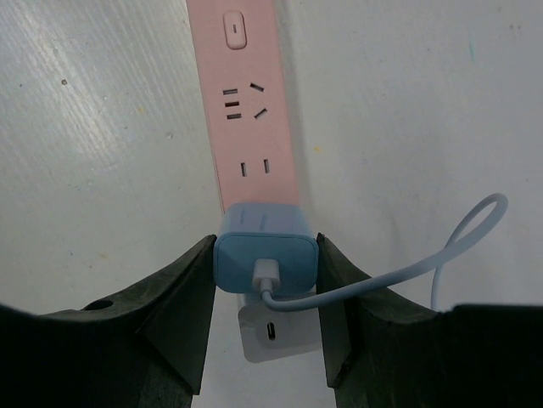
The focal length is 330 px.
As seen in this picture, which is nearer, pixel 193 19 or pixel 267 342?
pixel 267 342

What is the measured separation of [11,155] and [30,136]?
1.5 cm

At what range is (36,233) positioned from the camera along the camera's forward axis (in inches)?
7.81

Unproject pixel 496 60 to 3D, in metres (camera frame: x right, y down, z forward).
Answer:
(0.146, -0.094, 0.220)

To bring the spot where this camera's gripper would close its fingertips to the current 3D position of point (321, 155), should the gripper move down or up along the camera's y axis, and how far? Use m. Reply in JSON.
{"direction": "up", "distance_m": 0.048}

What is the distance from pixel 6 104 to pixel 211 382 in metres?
0.21

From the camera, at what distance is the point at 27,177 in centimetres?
19.2

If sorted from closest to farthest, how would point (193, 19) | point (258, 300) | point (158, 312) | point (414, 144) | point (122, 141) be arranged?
point (158, 312)
point (258, 300)
point (193, 19)
point (122, 141)
point (414, 144)

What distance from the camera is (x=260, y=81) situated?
17.4 cm

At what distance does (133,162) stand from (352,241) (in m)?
0.15

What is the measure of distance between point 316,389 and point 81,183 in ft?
0.71

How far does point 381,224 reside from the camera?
230mm

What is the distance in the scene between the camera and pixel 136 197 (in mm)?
203

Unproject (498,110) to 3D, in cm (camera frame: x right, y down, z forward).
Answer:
(15.2, -6.3, 22.7)

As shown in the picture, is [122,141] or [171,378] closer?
[171,378]

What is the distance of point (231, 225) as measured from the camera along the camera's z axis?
13.7 centimetres

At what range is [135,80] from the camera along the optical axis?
0.626 ft

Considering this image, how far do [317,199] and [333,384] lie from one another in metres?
0.13

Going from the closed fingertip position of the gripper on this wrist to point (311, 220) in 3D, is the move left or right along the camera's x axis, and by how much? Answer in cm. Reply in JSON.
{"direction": "right", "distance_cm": 2.7}

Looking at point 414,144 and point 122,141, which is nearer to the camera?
point 122,141

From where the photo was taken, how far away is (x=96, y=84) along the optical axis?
18.8 cm

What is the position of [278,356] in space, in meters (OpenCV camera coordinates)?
(0.000, 0.067, 0.143)

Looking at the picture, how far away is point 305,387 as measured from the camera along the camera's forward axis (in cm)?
24.5

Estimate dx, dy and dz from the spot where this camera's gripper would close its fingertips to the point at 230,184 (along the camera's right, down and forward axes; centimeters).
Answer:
(-2.1, -2.8, 3.4)

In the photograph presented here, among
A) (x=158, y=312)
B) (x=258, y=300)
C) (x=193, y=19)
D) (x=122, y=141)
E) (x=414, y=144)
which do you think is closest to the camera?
(x=158, y=312)

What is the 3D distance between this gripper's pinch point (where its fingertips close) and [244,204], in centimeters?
3.0

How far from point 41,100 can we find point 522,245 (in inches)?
13.30
